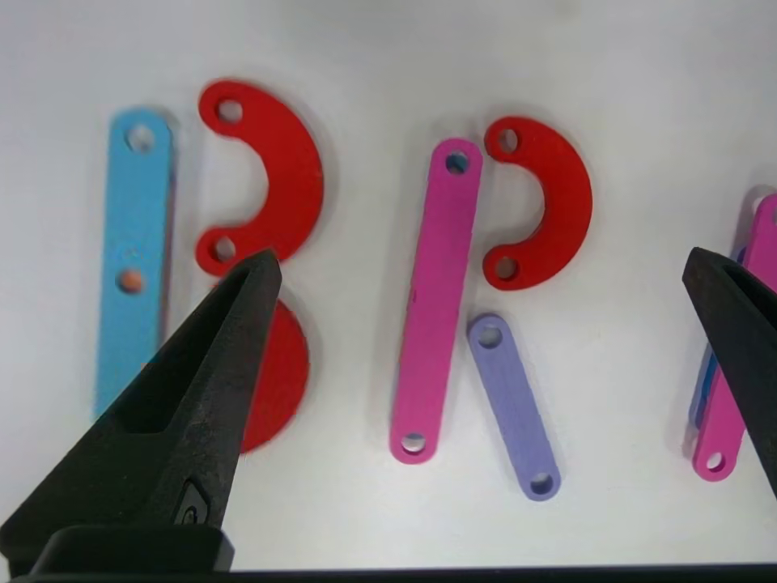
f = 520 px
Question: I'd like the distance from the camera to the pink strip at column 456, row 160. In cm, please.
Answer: 20.4 centimeters

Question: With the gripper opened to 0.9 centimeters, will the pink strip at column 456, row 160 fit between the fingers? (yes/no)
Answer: no

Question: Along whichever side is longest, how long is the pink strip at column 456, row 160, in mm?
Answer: 130 millimeters

